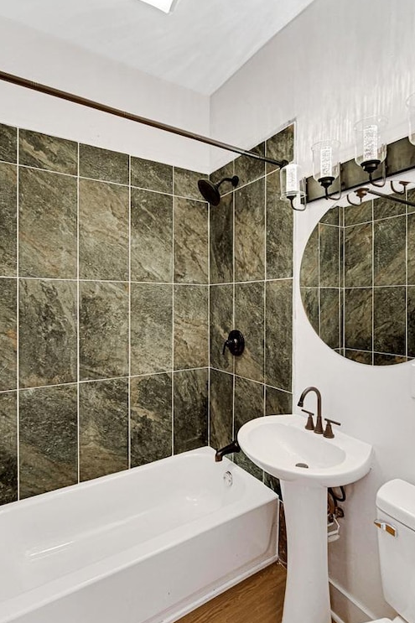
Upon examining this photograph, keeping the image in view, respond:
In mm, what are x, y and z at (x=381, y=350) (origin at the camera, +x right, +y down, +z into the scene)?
(702, 156, 1421)

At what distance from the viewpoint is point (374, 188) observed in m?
1.43

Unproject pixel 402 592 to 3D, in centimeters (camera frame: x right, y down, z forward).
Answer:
(63, 91, 114)

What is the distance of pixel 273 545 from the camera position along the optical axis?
1930 mm

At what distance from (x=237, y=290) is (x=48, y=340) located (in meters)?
1.13

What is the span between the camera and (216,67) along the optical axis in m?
2.21

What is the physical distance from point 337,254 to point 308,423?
0.79 m

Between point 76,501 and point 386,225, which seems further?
point 76,501

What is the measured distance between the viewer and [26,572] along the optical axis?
1762mm

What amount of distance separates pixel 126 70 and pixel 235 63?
0.67m

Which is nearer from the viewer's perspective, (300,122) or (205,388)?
(300,122)

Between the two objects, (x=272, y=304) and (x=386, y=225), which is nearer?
(x=386, y=225)

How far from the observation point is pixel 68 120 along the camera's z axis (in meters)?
2.02

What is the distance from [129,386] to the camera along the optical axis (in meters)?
2.25

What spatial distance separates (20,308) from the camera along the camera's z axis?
1.92 m

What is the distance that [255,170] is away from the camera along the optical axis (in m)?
2.09

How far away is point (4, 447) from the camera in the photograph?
6.27 feet

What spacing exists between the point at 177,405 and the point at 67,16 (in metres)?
2.28

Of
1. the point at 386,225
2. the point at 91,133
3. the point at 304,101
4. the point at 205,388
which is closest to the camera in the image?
the point at 386,225

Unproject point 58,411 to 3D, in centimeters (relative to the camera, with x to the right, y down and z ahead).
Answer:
(-83, 56, 204)

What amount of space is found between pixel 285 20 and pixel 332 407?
6.43ft

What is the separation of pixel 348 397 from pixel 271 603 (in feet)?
3.47

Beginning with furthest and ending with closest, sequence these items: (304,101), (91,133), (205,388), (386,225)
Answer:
(205,388) → (91,133) → (304,101) → (386,225)
